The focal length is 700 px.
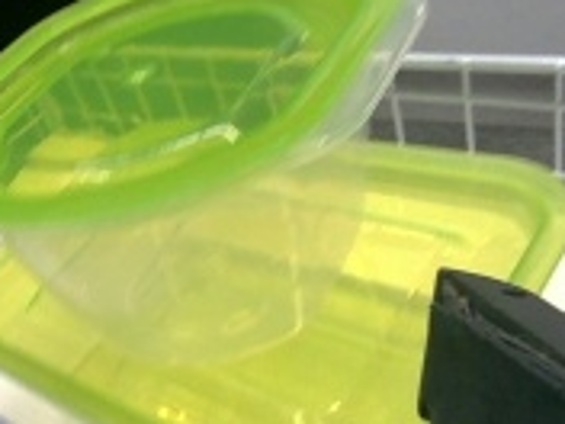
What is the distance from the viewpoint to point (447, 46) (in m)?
1.797

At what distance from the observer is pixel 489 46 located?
1749mm

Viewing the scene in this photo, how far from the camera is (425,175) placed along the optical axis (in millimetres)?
201

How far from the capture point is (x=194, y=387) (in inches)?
6.51

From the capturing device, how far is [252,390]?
0.161 m

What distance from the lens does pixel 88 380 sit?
0.550ft

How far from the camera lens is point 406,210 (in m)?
0.199

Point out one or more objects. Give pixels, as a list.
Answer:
- smaller rounded tub [165,101]
- square tub [357,374]
